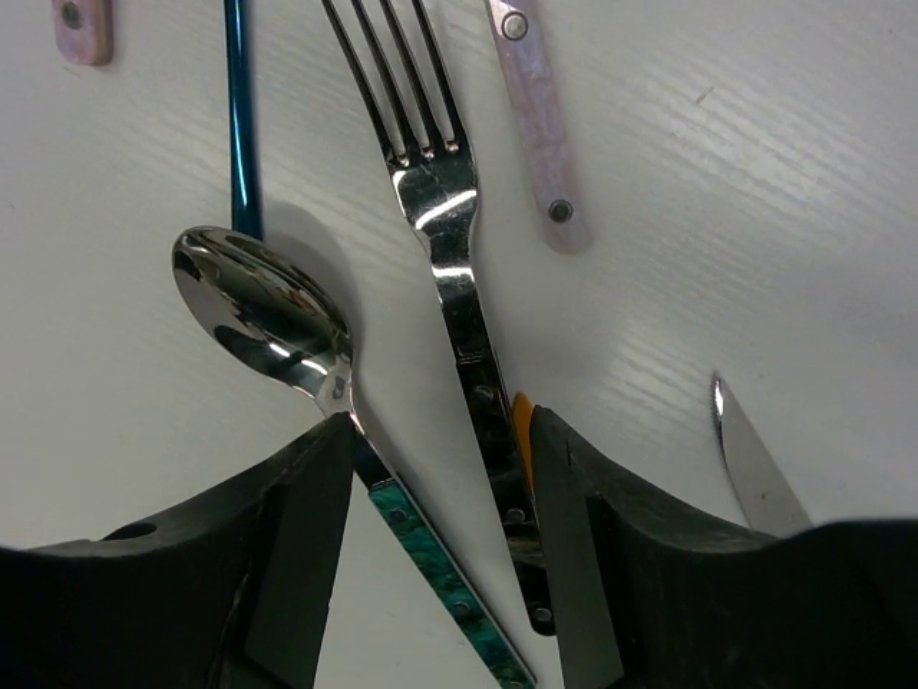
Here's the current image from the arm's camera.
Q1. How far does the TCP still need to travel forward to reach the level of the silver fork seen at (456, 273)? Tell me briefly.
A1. Approx. 0.041 meters.

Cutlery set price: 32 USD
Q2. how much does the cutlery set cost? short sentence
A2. The cutlery set costs 32 USD.

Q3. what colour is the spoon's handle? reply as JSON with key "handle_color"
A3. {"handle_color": "green"}

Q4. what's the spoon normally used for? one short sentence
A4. It is used for scooping, stirring or eating food.

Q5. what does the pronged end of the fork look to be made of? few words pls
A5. Shiny metal, likely stainless steel

